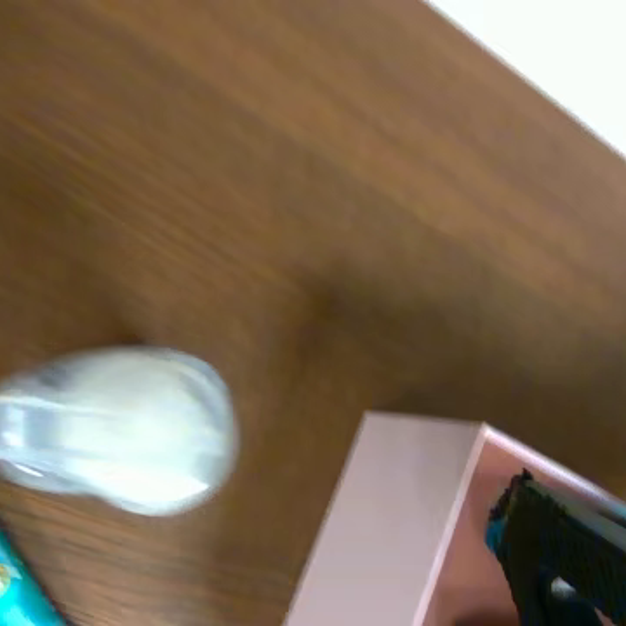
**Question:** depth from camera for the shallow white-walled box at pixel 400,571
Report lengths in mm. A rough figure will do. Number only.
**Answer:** 245

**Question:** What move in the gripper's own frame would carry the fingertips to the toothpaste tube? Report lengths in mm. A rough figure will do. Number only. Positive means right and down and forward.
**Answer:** [-102, 146, 96]

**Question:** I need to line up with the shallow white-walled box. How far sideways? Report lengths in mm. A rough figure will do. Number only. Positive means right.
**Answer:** 73

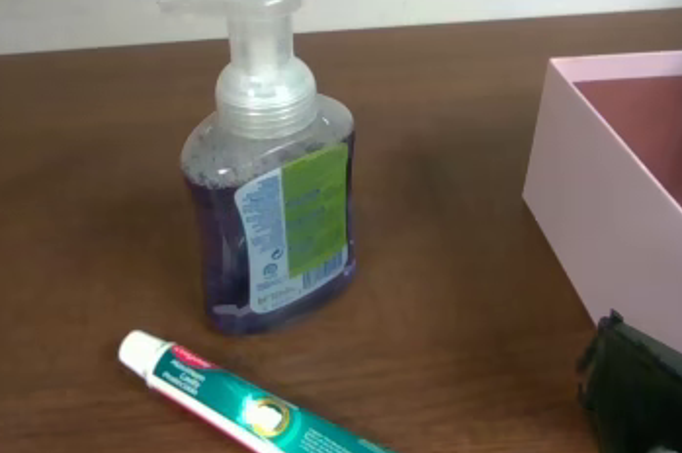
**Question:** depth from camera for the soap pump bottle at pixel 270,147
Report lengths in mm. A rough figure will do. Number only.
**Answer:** 256

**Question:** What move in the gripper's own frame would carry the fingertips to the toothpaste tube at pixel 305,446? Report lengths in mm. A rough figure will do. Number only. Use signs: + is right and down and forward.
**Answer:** [8, 140, 93]

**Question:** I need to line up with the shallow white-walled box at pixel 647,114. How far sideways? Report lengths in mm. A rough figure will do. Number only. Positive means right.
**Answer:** 199

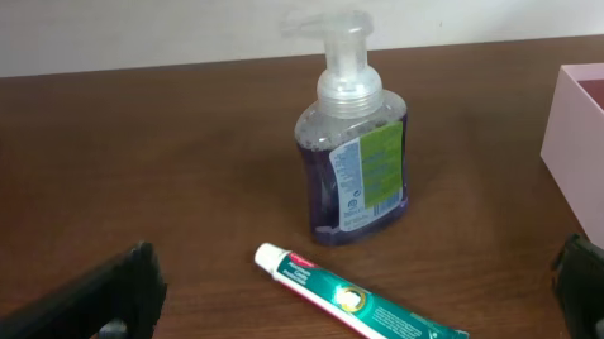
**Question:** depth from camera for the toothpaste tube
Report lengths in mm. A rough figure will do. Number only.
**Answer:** 241

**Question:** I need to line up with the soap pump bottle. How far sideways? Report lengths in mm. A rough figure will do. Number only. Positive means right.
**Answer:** -6

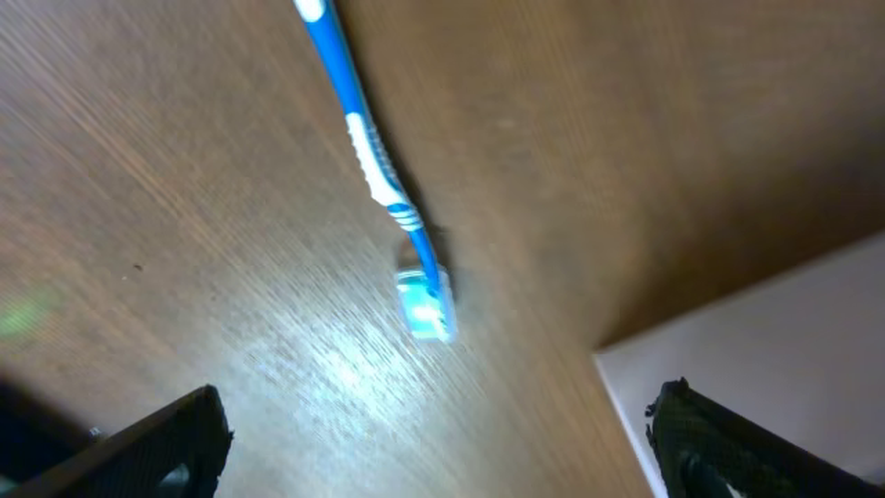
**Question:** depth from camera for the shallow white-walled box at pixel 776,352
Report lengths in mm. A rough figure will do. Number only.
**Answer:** 197

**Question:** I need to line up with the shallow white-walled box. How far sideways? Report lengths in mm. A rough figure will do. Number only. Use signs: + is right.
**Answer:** 148

